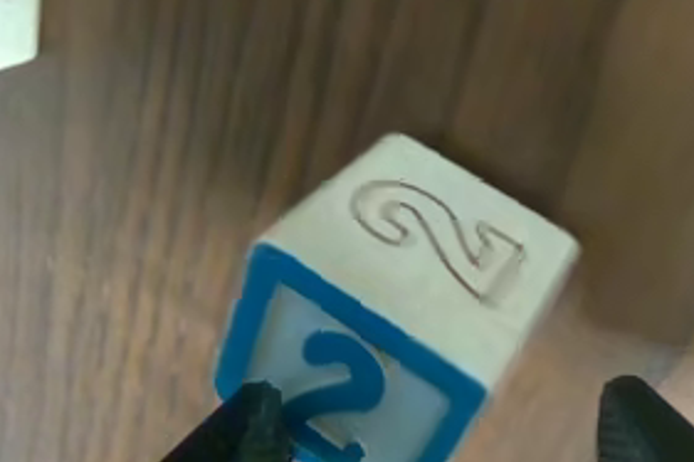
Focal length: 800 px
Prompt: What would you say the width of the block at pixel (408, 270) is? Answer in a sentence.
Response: In reality, the block at pixel (408, 270) is 3.0 cm wide.

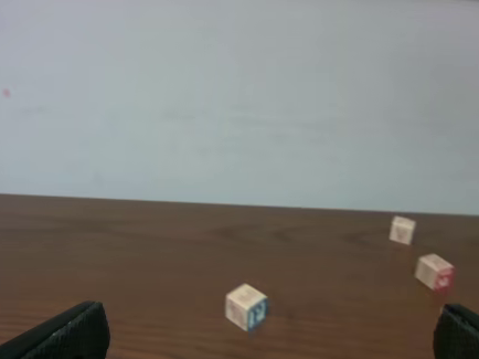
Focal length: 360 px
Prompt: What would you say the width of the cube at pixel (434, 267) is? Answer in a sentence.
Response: In reality, the cube at pixel (434, 267) is 4.6 cm wide.

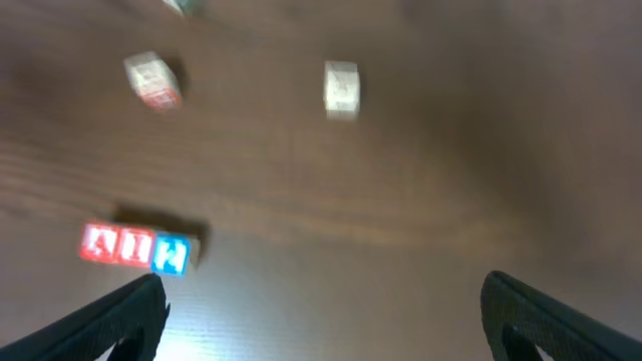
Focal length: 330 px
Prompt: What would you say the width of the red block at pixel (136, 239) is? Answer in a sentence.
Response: In reality, the red block at pixel (136, 239) is 3.1 cm wide.

